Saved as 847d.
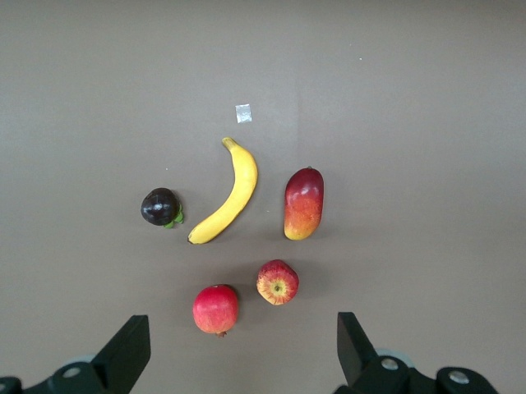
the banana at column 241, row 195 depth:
0.523 m
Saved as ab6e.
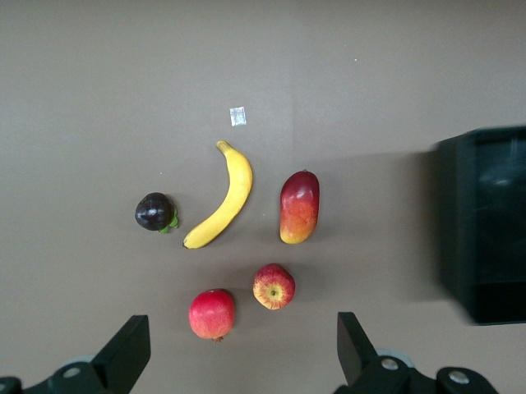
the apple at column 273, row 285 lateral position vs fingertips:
right 0.023 m
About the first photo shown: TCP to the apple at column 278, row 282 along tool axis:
0.343 m
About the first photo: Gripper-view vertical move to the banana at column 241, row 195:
up
